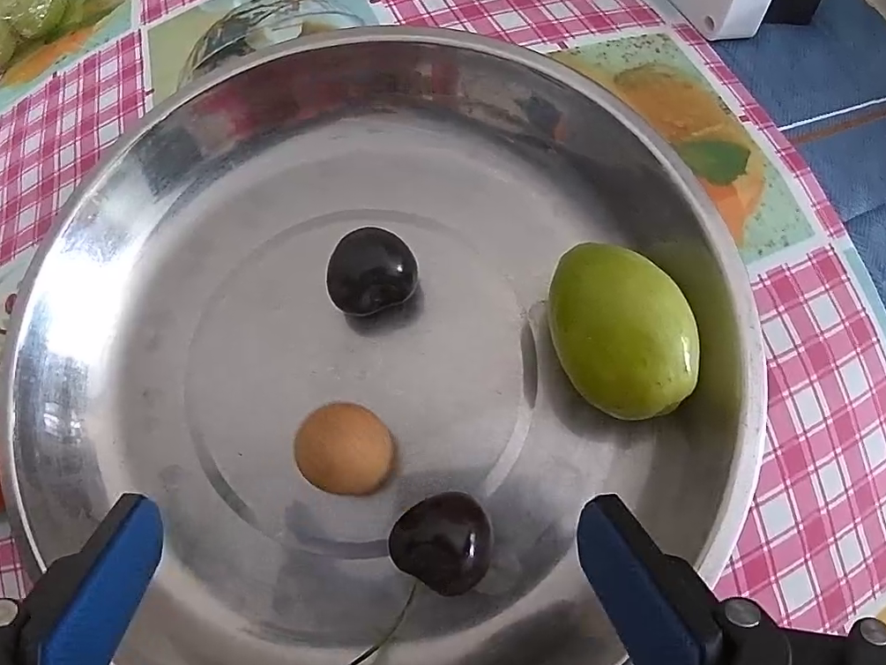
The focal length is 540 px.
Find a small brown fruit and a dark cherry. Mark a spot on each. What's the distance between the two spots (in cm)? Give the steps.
Small brown fruit: at (344, 448), depth ≈ 14.1 cm
Dark cherry: at (371, 272), depth ≈ 15.5 cm
Gap in the image plane ≈ 4.9 cm
Depth gap = 15.5 - 14.1 = 1.4 cm
Straight-line distance = √(gap in the image plane² + depth gap²) = √(4.9² + 1.4²) = 5.1 cm
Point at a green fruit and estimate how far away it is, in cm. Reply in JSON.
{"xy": [622, 332], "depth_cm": 12.3}
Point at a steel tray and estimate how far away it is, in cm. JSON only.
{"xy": [78, 239], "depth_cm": 17.5}
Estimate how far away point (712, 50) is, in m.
0.182
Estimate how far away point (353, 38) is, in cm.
17.0
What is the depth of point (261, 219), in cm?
19.2
